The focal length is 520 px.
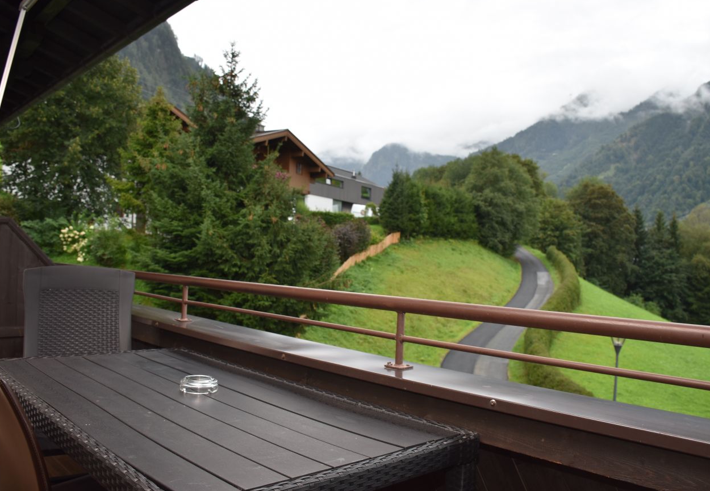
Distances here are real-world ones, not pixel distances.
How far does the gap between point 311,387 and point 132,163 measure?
46.9 ft

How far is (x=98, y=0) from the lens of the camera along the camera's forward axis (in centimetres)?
265

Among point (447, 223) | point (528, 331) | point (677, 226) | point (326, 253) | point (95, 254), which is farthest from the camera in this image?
point (677, 226)

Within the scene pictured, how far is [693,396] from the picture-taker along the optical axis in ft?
53.3

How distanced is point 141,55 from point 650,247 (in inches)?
2529

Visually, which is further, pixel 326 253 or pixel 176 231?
pixel 326 253

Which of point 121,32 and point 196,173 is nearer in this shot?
point 121,32

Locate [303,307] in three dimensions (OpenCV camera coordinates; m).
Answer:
(-0.87, 1.05, 8.78)

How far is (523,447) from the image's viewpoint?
5.07 feet

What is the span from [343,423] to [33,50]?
309 cm

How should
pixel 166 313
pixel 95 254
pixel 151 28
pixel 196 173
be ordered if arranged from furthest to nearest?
pixel 95 254, pixel 196 173, pixel 166 313, pixel 151 28

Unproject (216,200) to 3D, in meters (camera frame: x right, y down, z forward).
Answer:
(-2.29, -0.74, 8.58)

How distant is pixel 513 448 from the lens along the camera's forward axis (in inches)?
61.7

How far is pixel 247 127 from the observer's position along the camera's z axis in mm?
9418

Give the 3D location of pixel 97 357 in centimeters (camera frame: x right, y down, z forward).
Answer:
(-118, 51, 238)

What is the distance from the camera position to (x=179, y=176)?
8806 mm

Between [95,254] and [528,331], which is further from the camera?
[528,331]

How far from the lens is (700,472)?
1227 mm

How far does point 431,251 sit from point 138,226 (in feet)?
47.3

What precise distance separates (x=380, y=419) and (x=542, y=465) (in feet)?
1.85

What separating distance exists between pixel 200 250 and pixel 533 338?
11.7 m

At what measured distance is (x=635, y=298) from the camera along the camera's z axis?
4325cm

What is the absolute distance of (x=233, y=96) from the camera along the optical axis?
9432 millimetres
